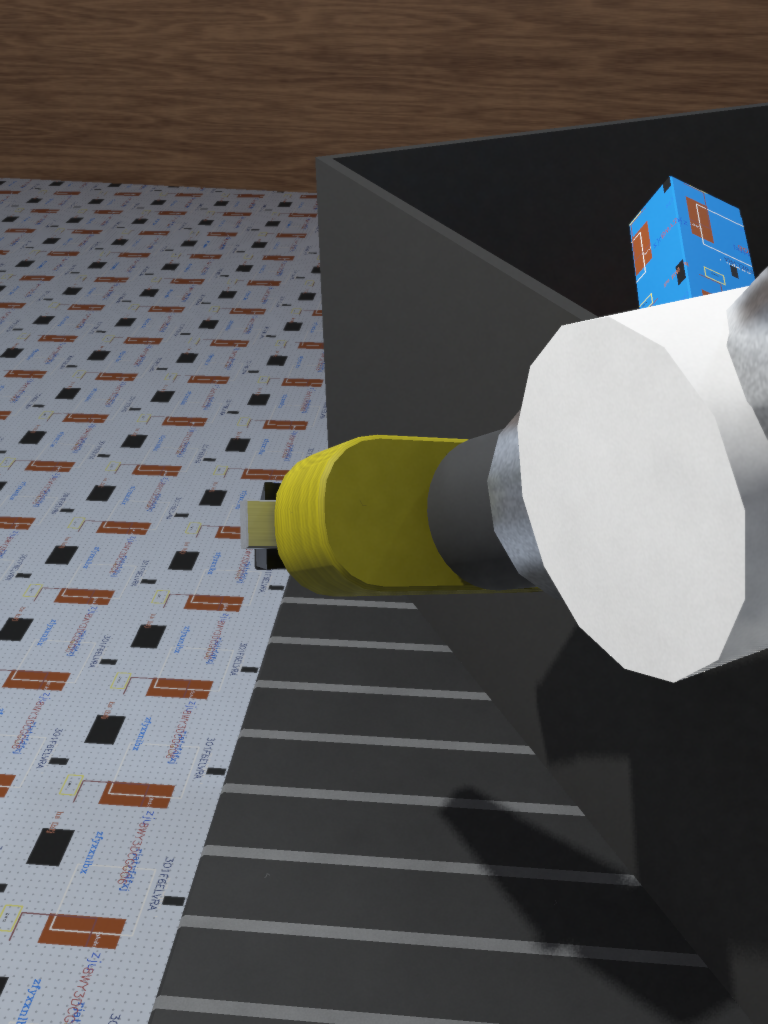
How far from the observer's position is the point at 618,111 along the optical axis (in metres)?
3.379

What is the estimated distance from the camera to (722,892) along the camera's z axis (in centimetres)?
42.0

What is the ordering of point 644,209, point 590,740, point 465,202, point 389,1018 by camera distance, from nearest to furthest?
point 389,1018, point 590,740, point 644,209, point 465,202

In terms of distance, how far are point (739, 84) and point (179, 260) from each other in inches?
65.09

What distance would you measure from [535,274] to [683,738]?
1.255ft

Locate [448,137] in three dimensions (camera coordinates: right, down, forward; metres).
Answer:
(0.197, -1.143, 3.527)

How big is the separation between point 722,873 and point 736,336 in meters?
0.268

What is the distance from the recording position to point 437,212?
2.223ft

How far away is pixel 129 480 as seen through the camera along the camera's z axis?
208.4 cm

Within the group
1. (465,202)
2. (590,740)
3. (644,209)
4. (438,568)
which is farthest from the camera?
(465,202)

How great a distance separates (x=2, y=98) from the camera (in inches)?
149.15

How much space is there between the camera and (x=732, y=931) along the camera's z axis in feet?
1.377

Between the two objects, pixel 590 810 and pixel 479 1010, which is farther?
pixel 590 810

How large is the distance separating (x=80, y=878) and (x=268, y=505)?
3.484 feet

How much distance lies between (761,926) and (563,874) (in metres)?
0.098

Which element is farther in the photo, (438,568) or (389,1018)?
(389,1018)

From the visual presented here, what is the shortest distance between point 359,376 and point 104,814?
0.905m

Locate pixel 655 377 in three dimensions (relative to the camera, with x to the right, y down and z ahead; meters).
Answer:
(0.051, -0.025, 0.217)

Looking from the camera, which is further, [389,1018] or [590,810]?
[590,810]

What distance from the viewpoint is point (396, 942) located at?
1.489ft

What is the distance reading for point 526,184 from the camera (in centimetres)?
69.3

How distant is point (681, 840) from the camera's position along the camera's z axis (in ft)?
1.440

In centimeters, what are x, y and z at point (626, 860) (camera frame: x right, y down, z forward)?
(10.1, 14.6, 48.3)
